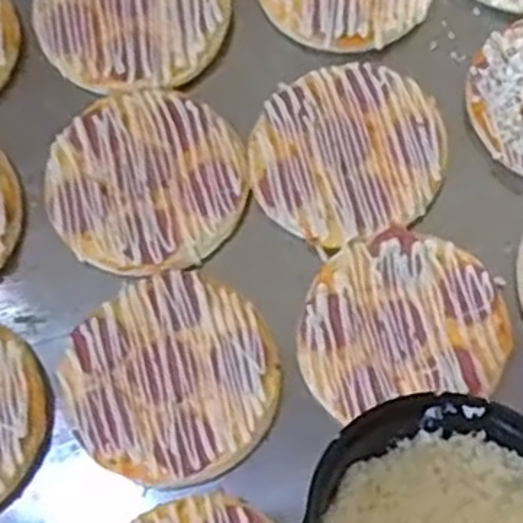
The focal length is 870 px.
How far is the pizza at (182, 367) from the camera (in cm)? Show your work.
Endpoints: (56, 378), (282, 378)
True size ~ 16.0 cm
Apparent size = 282 - 56 = 226 px
Distance from the camera = focal length * true size / apparent size = 870 * 16.0 / 226 = 61.6 cm
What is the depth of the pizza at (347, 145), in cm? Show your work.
Endpoints: (247, 155), (447, 155)
True size ~ 15.4 cm
Apparent size = 447 - 247 = 200 px
Distance from the camera = focal length * true size / apparent size = 870 * 15.4 / 200 = 67.0 cm
